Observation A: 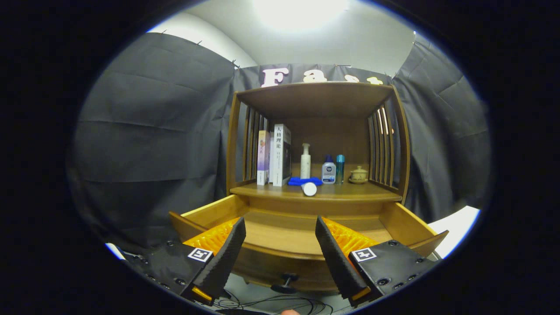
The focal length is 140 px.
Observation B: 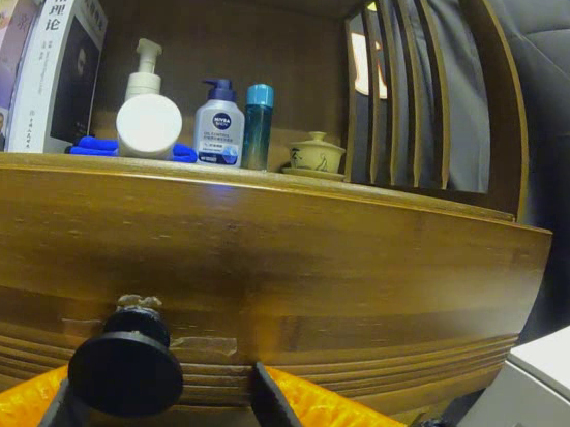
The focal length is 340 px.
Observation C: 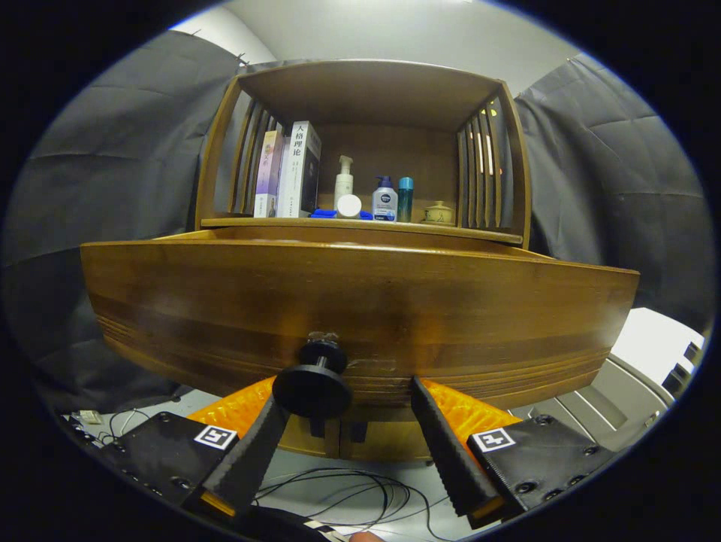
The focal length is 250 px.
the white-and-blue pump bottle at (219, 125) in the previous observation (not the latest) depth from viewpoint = 40.2 centimeters.
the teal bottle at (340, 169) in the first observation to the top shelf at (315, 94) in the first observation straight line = 36.7 centimeters.
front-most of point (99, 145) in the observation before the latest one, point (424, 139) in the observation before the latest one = Point (99, 145) in the observation before the latest one.
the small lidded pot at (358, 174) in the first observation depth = 56.3 centimeters.
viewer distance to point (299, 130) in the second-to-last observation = 54.8 centimeters.
